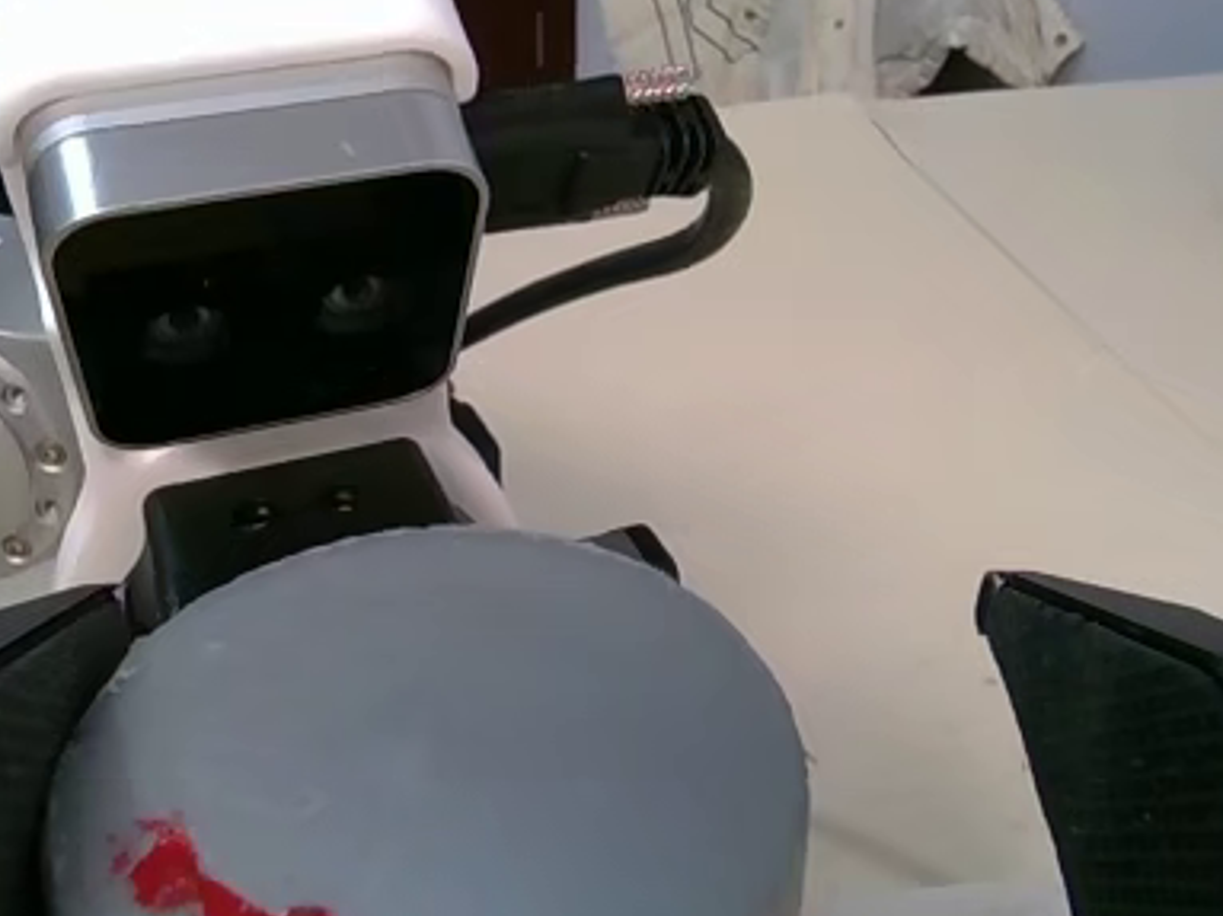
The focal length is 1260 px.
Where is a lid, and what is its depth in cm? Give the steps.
Location: (445, 786)
Opposite edges: (49, 853), (803, 853)
Size in the image = 803 - 49 = 754 px
Physical size ≈ 4.6 cm
Depth = focal length * physical size / size in the image = 1260 * 4.6 / 754 = 7.7 cm
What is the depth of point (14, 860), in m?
0.073
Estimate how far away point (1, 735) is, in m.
0.071
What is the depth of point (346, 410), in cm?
15.3
